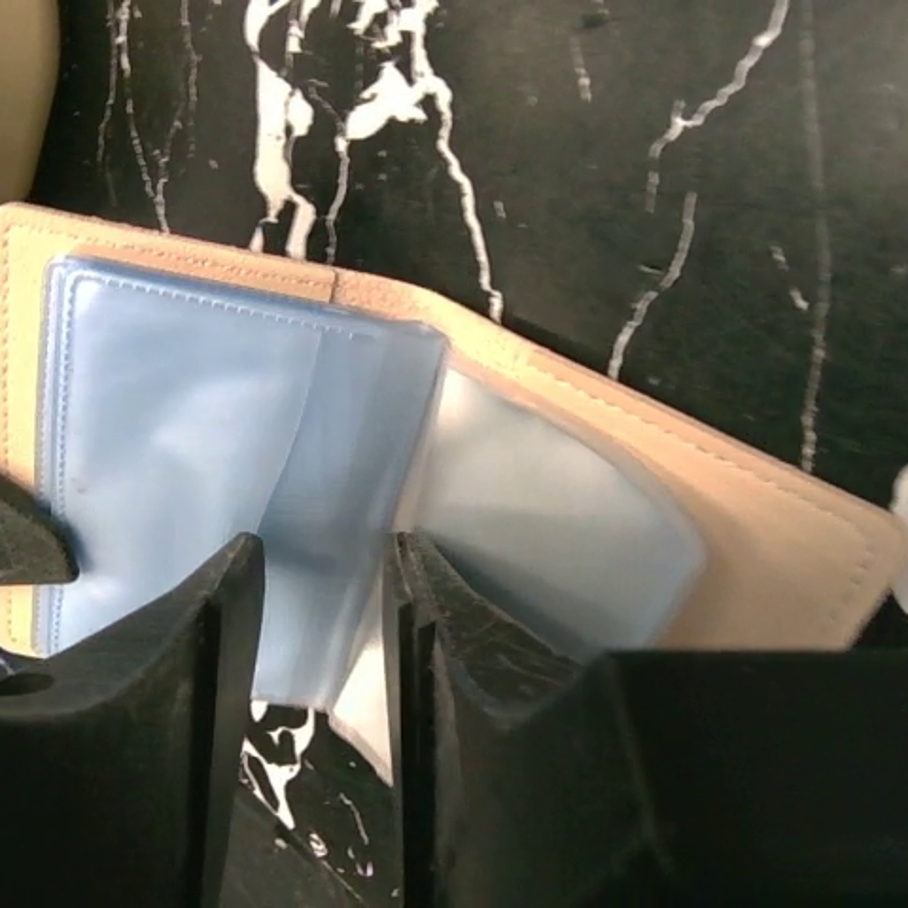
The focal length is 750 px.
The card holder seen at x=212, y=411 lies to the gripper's left.
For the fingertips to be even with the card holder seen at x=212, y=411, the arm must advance 0.9 centimeters.
